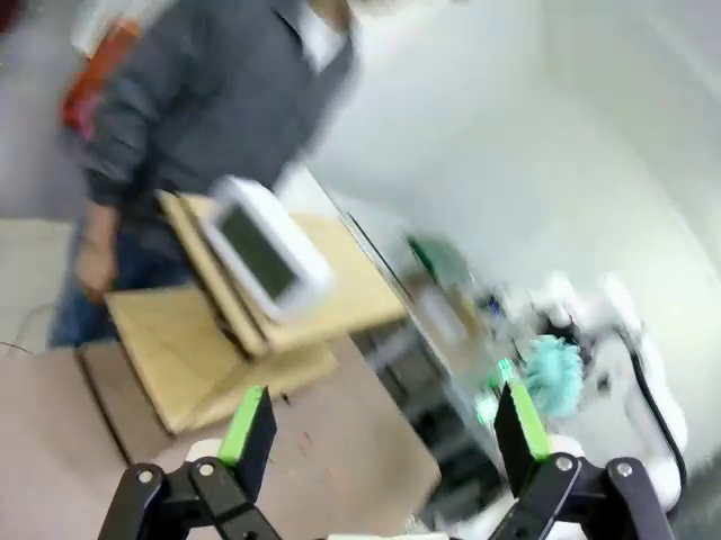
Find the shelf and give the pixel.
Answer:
[326,311]

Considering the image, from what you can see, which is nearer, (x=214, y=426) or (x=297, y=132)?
(x=214, y=426)

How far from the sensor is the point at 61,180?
1.784 meters

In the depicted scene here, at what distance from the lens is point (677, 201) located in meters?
2.516

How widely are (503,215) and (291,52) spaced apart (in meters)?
3.014

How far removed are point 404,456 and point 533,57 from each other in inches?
115.80

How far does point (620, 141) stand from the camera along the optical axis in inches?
108.34

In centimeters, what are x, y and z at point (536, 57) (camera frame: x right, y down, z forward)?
(136.1, -169.2, 265.6)

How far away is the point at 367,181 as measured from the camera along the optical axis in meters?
3.173

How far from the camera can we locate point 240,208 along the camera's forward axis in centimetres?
39.4

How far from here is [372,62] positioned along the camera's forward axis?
201.8 centimetres

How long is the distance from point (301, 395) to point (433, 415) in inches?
77.29

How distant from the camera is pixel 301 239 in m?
0.405

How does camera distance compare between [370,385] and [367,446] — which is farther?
[370,385]

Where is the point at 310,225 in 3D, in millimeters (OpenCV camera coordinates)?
(-79, -78, 625)

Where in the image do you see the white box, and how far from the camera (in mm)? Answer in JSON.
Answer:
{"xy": [265, 242], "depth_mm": 388}

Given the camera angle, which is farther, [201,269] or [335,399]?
[335,399]

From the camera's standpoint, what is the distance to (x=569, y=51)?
2.280 metres

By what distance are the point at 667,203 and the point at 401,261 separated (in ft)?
7.587

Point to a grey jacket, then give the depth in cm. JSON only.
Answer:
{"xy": [213, 102], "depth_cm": 67.3}
